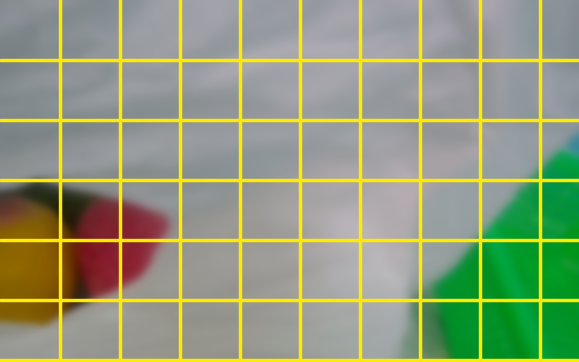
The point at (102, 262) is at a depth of 180 millimeters.
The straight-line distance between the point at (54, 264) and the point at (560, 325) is 385 millimeters.
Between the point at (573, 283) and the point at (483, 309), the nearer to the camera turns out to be the point at (483, 309).
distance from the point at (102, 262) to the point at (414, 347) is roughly 212 millimeters
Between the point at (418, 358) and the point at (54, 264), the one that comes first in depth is the point at (54, 264).
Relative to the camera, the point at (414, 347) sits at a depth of 254 millimeters.
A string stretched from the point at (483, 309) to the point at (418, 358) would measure 64 millimeters.
